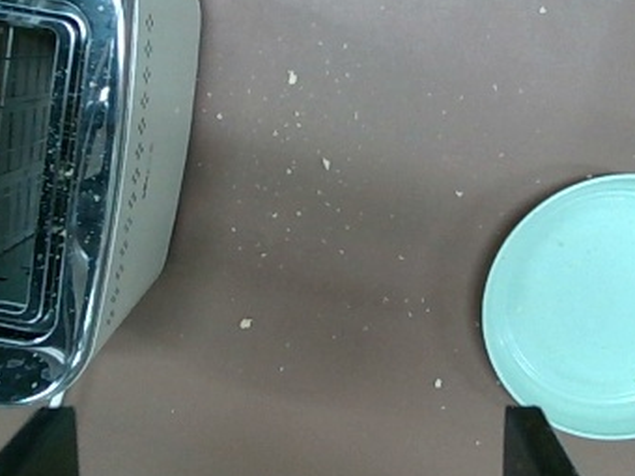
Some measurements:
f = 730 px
How far is the blue plate at pixel [620, 303] from me, looking through this camera (millimeters)? Answer in a sentence. Answer: It's about 530 mm away.
How far is the toaster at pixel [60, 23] from me, looking through this camera (millimeters)? Answer in a sentence. Answer: It's about 328 mm away.
vertical offset of the toaster from the tool axis in the end effector's frame (millimeters)? Answer in a sentence. Answer: I'd say 104 mm up.
On which side, left or right, of the fingers is the blue plate at pixel [620, 303]? Answer in a sentence. Answer: I'm going with right.
Tell me the sideways offset of the toaster relative to the end effector. Give it in millimeters. Tell me briefly. Answer: Something like 116 mm left.
